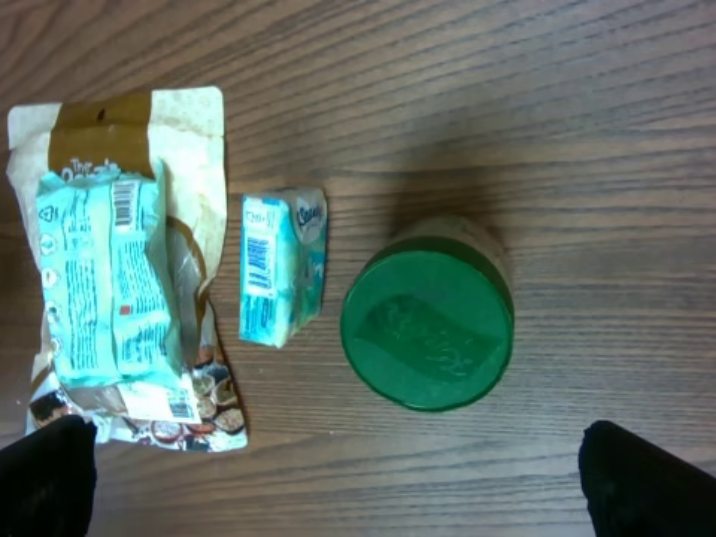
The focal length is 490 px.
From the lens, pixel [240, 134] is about 27.0 cm away.
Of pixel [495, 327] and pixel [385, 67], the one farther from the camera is pixel [385, 67].
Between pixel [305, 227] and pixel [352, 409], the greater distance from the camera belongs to pixel [352, 409].
